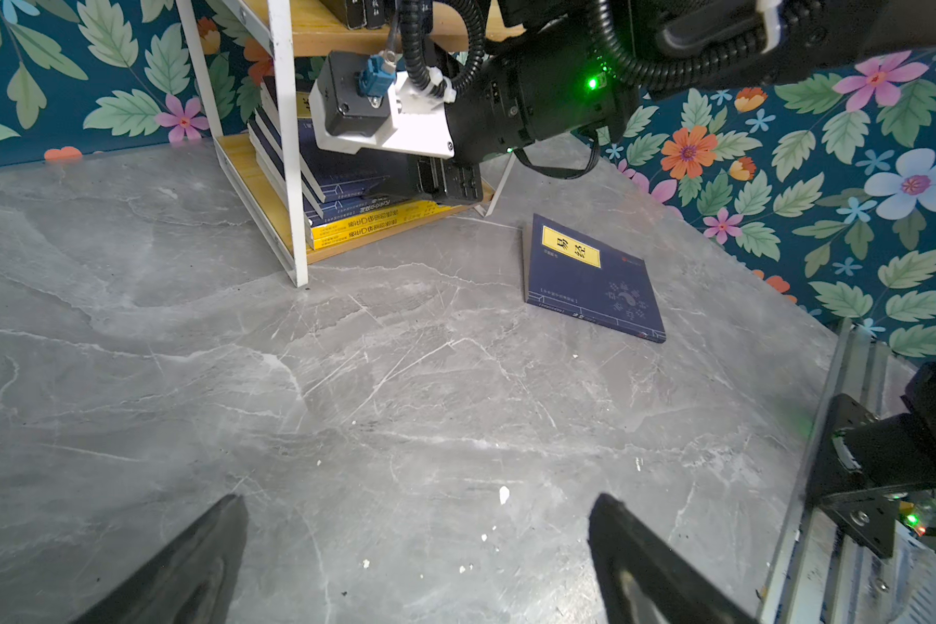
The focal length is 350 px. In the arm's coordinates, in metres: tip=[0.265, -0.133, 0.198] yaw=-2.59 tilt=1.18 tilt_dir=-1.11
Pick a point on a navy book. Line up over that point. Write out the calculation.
Navy book: at (583, 280)
Where the gripper would land: (358, 586)
Offset right in the picture ≈ 0.260 m
Offset up in the picture ≈ 0.302 m
Picture right, in the arm's axes = (cos(yaw), sin(yaw)) = (cos(-2.59), sin(-2.59)) = (-0.852, -0.524)
Picture up, in the arm's axes = (-sin(yaw), cos(yaw)) = (0.524, -0.852)
Move = offset right · picture right + offset up · picture up = 0.260 · (-0.852, -0.524) + 0.302 · (0.524, -0.852) = (-0.063, -0.394) m
New position = tip + move = (0.265, -0.133) + (-0.063, -0.394) = (0.202, -0.527) m
Length of the move = √((-0.063)² + (-0.394)²) = 0.399 m
Lined up already (within 0.02 m)? 0.399 ≥ 0.02, so no
